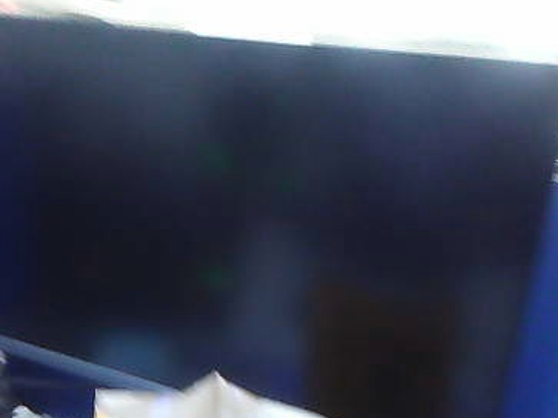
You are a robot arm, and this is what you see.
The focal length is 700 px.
What is the direct line distance between the spot at pixel x=452, y=186 and the spot at pixel x=3, y=132 in m?
Answer:
0.462
What is the direct line distance between the spot at pixel x=131, y=142 and the spot at pixel x=214, y=89 in m?
Answer:
0.101
What is the direct line distance between the spot at pixel x=494, y=337 and the spot at pixel x=180, y=11 in m?
Answer:
4.734
Camera distance of the spot at pixel x=131, y=142 in m?
Answer:
0.681
Find the distance between the spot at pixel x=180, y=11 and the camera. In m, please.
Answer:
4.990
From where this photo was taken, how far away is the spot at pixel x=3, y=132 in m?
Answer:
0.733
Which is the more distant of the spot at pixel x=494, y=337 and the spot at pixel x=434, y=19?
Answer:
spot at pixel x=434, y=19
Find the distance between the spot at pixel x=452, y=186 and the camera. In m, please.
Answer:
0.581
